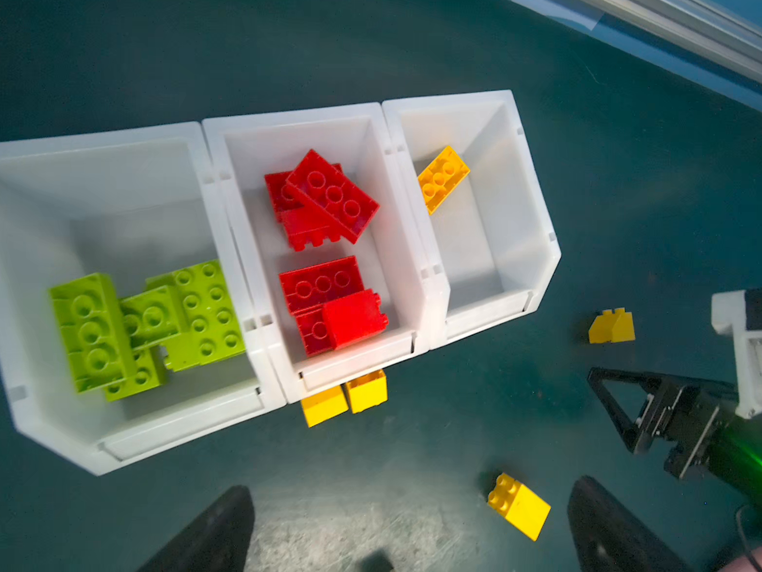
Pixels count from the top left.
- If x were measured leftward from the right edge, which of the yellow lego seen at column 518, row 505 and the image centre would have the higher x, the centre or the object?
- the centre
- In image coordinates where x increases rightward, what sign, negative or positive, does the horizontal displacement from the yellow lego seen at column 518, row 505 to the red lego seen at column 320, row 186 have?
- negative
